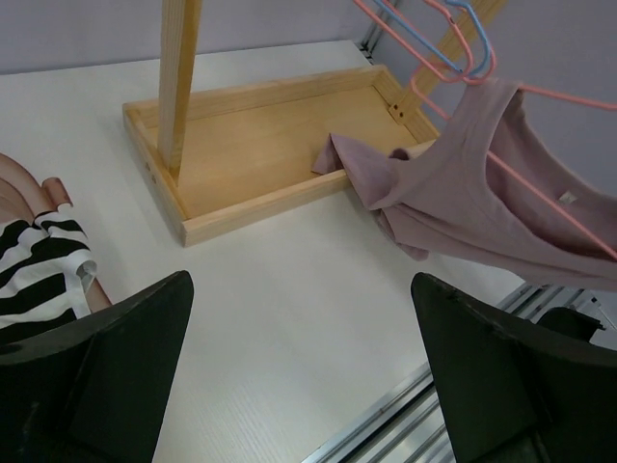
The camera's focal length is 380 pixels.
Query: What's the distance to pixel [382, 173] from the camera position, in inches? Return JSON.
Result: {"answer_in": 25.4}
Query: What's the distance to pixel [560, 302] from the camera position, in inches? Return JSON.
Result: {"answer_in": 29.1}
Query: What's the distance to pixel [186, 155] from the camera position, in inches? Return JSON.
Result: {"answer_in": 24.0}
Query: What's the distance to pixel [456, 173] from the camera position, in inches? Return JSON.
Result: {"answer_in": 17.3}
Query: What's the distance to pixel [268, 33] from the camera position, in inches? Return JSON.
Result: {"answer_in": 31.3}
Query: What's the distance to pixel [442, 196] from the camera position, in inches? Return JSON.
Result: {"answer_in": 19.1}
